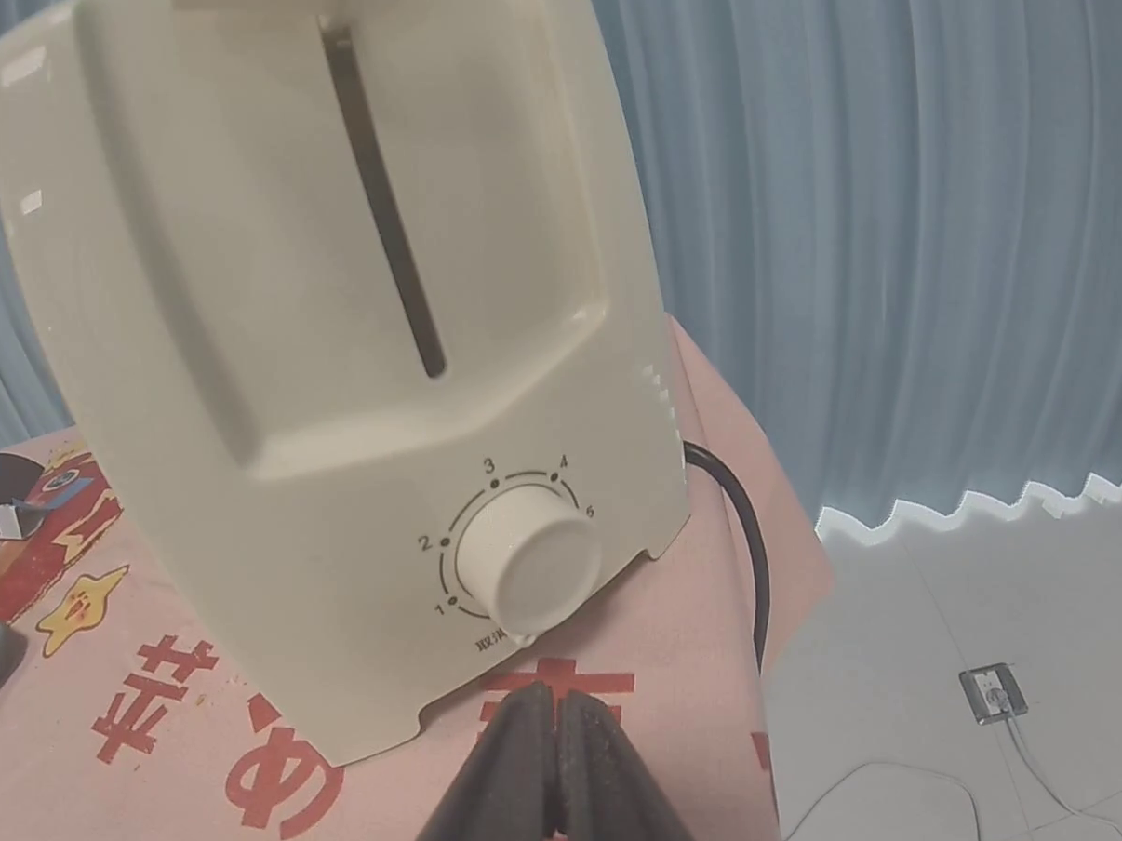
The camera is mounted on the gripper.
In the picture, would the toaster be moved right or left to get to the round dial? right
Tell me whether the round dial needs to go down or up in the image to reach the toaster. up
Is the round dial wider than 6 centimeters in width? no
